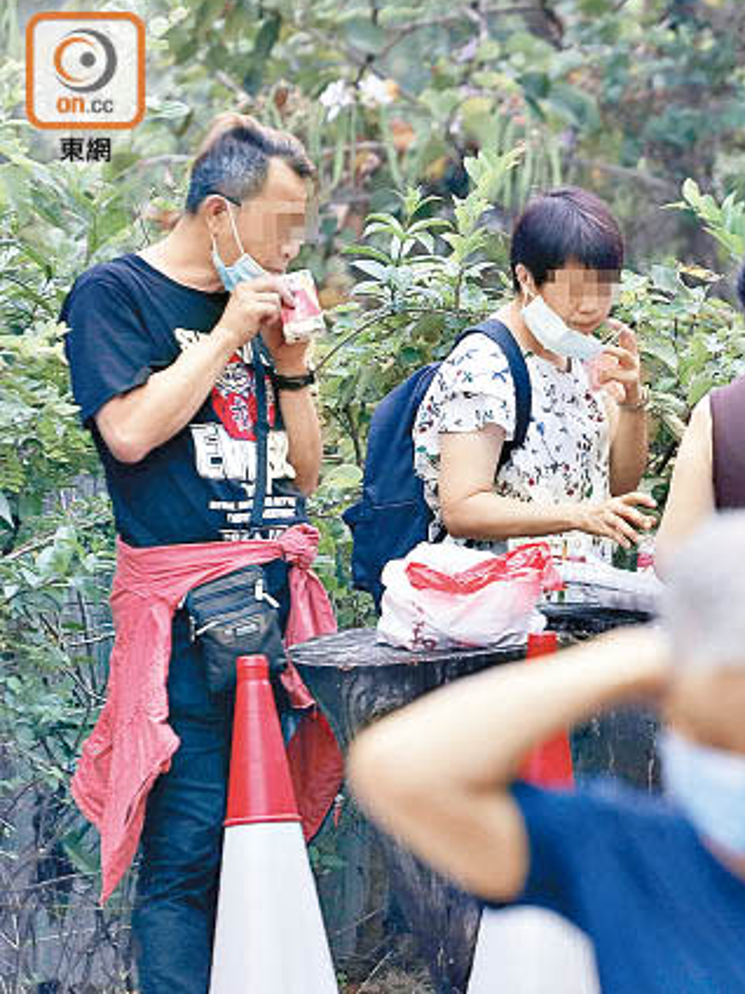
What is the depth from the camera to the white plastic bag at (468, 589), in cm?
857.0
